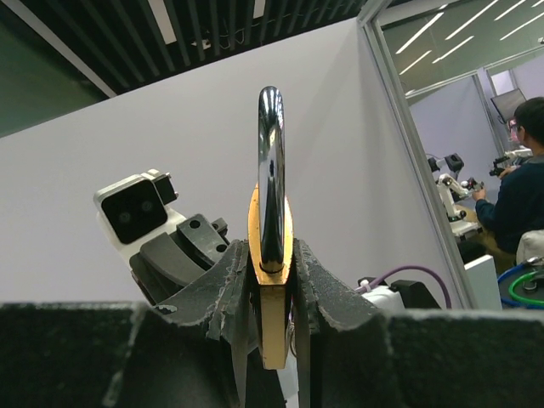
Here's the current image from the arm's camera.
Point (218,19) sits 2.59 meters from the camera.
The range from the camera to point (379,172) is 0.75 meters.
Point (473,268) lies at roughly 0.80 meters from the camera.
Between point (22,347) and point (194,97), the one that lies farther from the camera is point (194,97).
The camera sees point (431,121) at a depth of 2.48 meters.
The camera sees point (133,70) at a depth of 2.73 meters.
